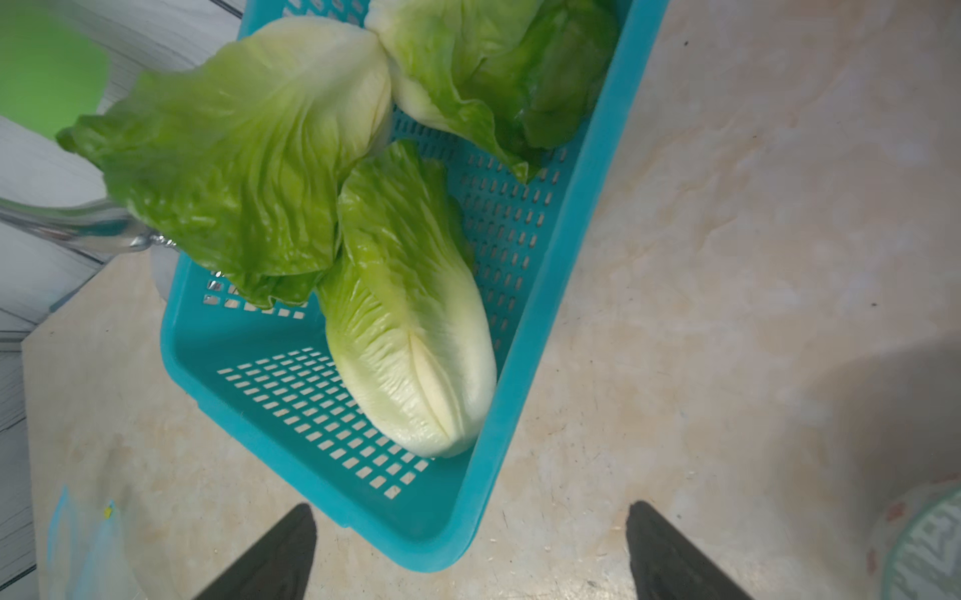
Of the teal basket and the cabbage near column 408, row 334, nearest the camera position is the cabbage.
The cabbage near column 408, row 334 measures 9.1 cm across.
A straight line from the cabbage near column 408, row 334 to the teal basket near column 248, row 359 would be 14.7 cm long.
